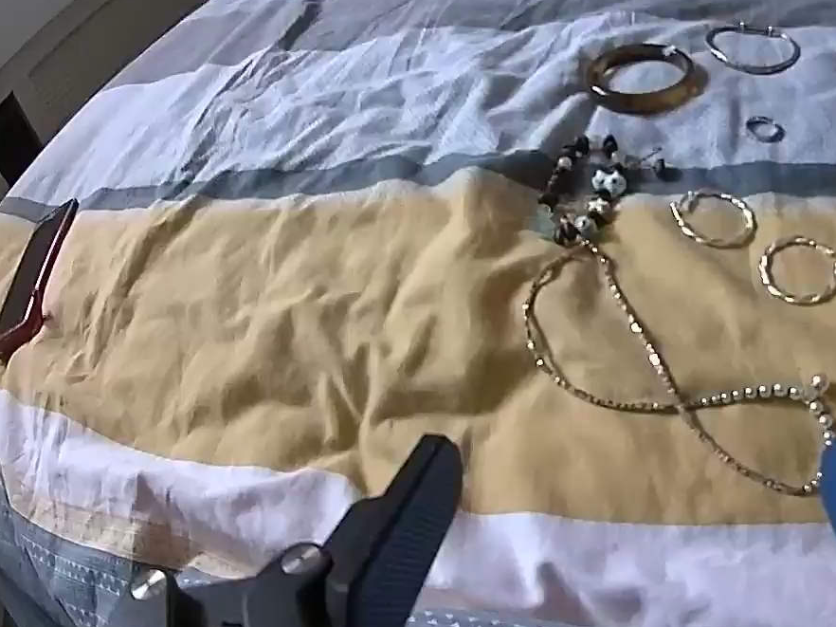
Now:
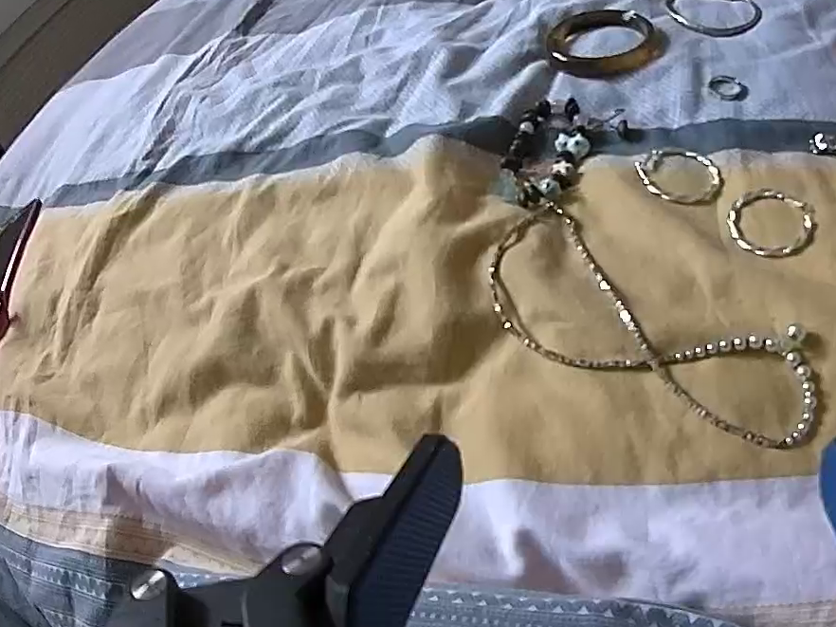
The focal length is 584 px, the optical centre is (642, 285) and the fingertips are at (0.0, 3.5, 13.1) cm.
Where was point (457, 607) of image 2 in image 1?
out of view
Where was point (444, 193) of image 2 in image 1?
[481, 227]
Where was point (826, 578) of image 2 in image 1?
[834, 624]
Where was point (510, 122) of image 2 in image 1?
[548, 157]
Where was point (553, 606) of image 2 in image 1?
out of view
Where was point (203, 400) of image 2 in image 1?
[235, 415]
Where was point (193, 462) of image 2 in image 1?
[224, 475]
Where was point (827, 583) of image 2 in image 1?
out of view
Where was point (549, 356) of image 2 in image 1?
[578, 394]
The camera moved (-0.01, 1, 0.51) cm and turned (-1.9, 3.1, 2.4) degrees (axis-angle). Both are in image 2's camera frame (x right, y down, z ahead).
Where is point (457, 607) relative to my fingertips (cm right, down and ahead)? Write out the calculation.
Same point in image 1: out of view, so can't triangulate
Depth: about 15.3 cm
Right of the camera: about -5.7 cm
Down from the camera: about 9.9 cm
Offset = (right, down, depth) - fingertips = (-5.7, 9.9, 15.3) - (0.0, 3.5, 13.1) = (-5.7, 6.4, 2.2) cm
Is that point where the fingertips would close? no
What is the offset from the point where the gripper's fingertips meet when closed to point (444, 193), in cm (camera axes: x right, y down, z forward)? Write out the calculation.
Same point in image 1: (481, 227)
Lens distortion: too large to triangulate
Depth: about 26.1 cm
Right of the camera: about -9.4 cm
Down from the camera: about -4.3 cm
Offset = (right, down, depth) - fingertips = (-9.4, -4.3, 26.1) - (0.0, 3.5, 13.1) = (-9.4, -7.8, 13.0) cm
Is that point where the fingertips would close? no
